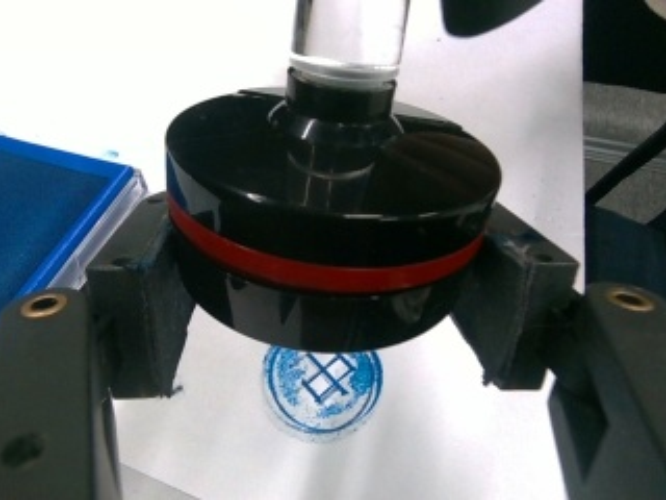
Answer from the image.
Prompt: What's the depth to the surface at (286,403)?
[A] 6.1 in [B] 2.9 in
Response: [A] 6.1 in

Prompt: What is the distance between the camera and the surface at (119,23)?
[A] 11.9 in [B] 19.3 in
Response: [A] 11.9 in

Prompt: Tell me the distance from the viewpoint to the surface at (80,367).
[A] 1.0 in [B] 0.5 in [C] 0.2 in [D] 2.2 in
Response: [D] 2.2 in

Prompt: Which object, the surface at (188,415) or the surface at (88,346), has more distance to the camera?
[A] the surface at (88,346) [B] the surface at (188,415)
Response: [B] the surface at (188,415)

Prompt: Tell me if the surface at (277,219) is nearer to the camera than 1.4 in.
[A] Yes [B] No
Response: [B] No

Prompt: Quick one: depth of the surface at (42,30)?
[A] 2.0 in [B] 11.8 in [C] 3.7 in [D] 6.6 in
Response: [B] 11.8 in

